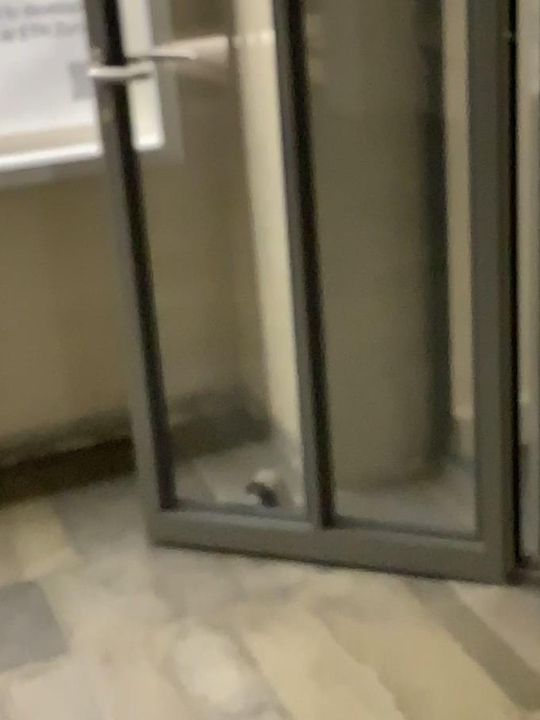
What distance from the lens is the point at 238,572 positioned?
2737 mm

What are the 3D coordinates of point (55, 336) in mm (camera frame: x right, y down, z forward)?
(-534, -61, 3255)

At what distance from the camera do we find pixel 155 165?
316 centimetres

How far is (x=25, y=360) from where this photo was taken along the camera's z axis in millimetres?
3250

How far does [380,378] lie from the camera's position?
2.87 metres

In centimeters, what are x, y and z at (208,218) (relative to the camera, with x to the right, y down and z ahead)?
(-16, -36, 330)

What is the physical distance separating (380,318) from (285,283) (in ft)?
1.12

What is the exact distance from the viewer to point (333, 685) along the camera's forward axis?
235 cm

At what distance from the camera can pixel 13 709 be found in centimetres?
238

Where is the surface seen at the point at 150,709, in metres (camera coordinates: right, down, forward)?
(-0.21, 0.62, 2.34)

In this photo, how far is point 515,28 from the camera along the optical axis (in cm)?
219

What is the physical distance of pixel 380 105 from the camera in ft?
8.67

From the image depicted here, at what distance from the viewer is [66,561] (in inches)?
112
